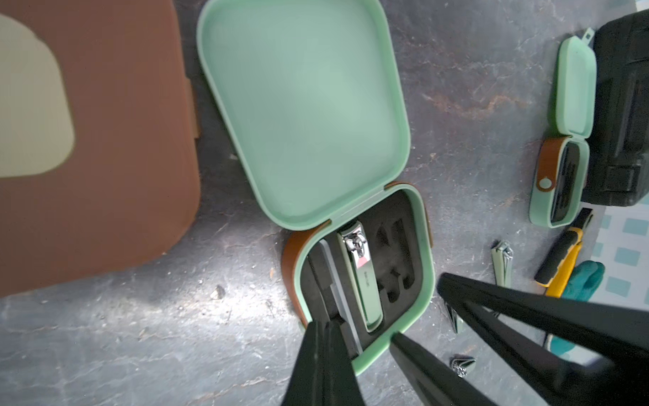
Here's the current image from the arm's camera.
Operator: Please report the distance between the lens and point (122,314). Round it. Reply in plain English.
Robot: About 4 in.
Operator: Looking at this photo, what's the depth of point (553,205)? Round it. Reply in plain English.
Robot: Around 12 in.
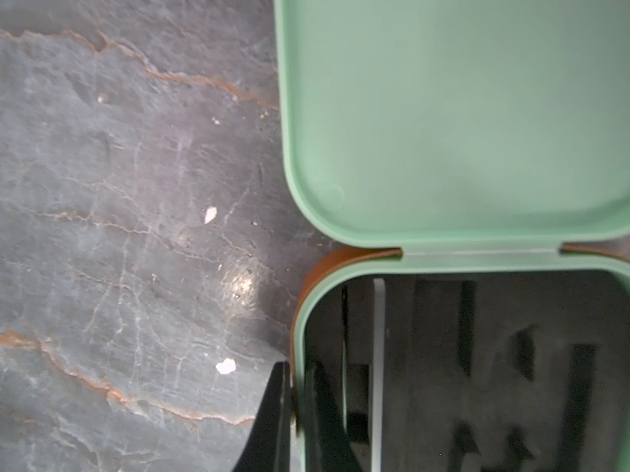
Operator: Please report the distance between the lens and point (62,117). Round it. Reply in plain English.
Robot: About 3 in.
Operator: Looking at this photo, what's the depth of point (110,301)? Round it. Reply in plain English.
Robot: Around 4 in.
